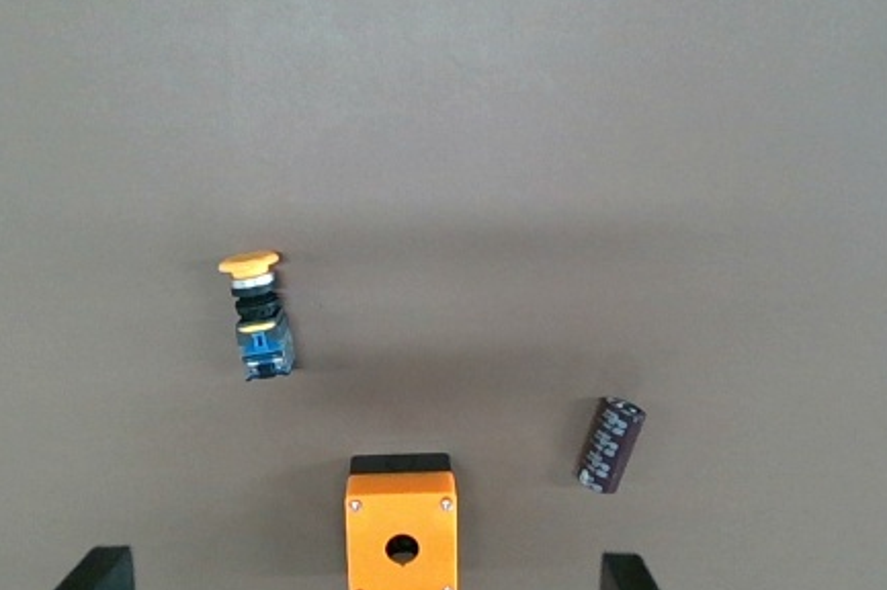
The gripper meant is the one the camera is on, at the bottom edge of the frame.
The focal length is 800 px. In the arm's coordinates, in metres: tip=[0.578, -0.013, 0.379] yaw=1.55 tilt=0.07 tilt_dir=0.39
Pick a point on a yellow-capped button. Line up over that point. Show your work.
Yellow-capped button: pixel (246, 265)
Where the gripper would land: (389, 271)
Gap right in the image ≈ -0.090 m
Gap up in the image ≈ 0.010 m
Image right, in the arm's axes = (cos(yaw), sin(yaw)) = (cos(1.55), sin(1.55)) = (0.021, 1.000)
Image up, in the arm's axes = (-sin(yaw), cos(yaw)) = (-1.000, 0.021)
Move = gap right * image right + gap up * image up = -0.090 * (0.021, 1.000) + 0.010 * (-1.000, 0.021) = (-0.012, -0.090) m
Target = tip + move = (0.578, -0.013) + (-0.012, -0.090) = (0.566, -0.103) m
Distance to move = sqrt((-0.012)^2 + (-0.090)^2) = 0.091 m
Lined up to begin with (within 0.02 m)? 0.091 >= 0.02, so no
